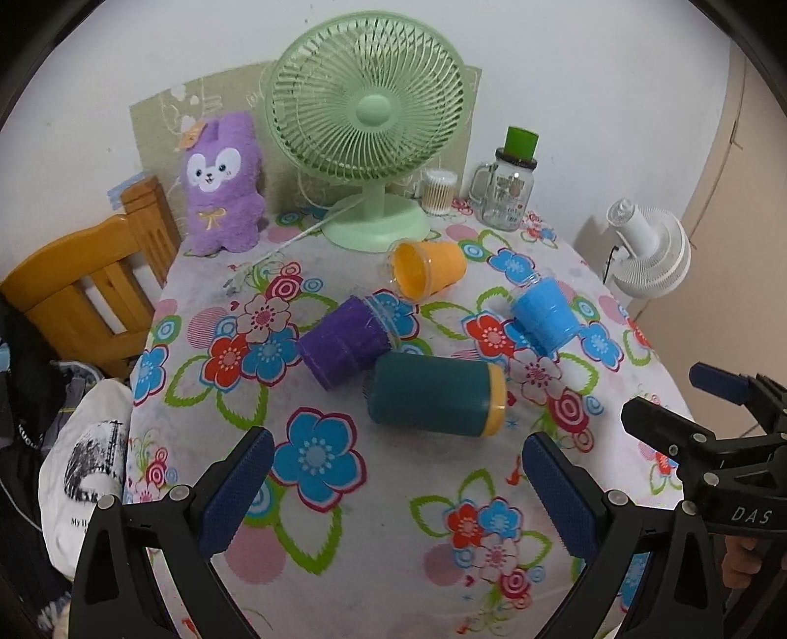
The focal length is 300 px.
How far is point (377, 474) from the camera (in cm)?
23.9
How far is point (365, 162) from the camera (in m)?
0.287
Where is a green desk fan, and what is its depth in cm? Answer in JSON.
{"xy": [367, 123], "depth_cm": 23.9}
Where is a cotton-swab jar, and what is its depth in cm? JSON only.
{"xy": [438, 192], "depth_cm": 47.4}
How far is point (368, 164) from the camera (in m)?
0.292
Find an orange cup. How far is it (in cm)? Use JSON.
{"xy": [428, 268], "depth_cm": 31.5}
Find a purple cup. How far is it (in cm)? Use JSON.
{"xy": [342, 342], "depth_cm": 25.3}
